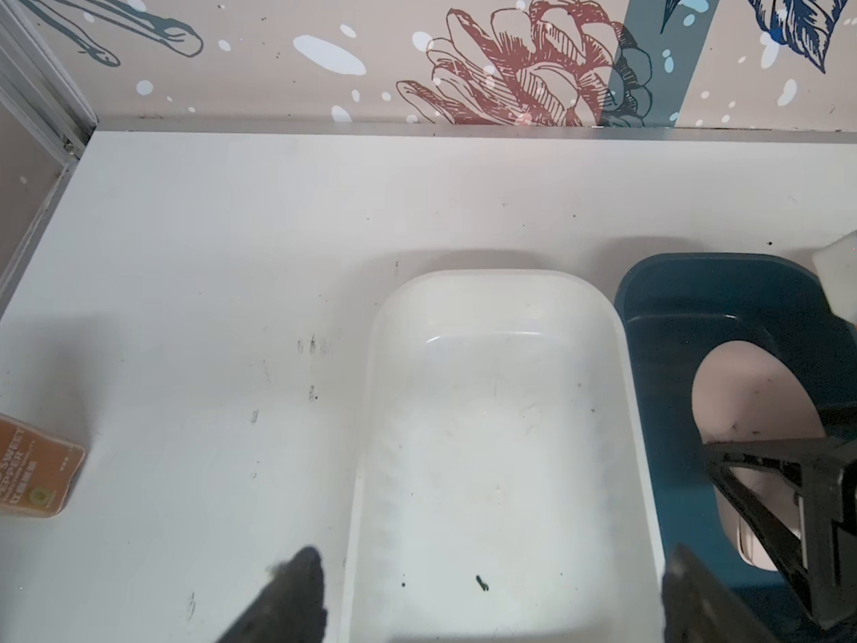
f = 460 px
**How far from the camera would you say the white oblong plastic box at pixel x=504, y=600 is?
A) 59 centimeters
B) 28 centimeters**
B) 28 centimeters

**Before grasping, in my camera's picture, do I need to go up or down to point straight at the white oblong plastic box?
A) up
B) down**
B) down

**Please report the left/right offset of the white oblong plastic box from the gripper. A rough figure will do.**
Right 1 centimeter

